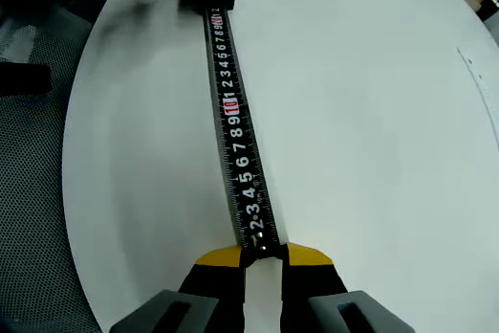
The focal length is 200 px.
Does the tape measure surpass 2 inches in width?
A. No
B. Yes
A
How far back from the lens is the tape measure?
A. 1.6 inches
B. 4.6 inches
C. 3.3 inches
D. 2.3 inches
B
